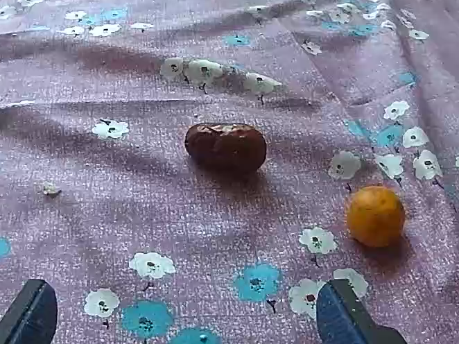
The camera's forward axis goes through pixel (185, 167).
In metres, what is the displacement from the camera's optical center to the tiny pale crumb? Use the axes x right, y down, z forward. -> (-0.080, 0.011, 0.241)
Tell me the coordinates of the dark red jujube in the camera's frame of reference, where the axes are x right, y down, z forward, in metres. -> (0.021, -0.013, 0.239)
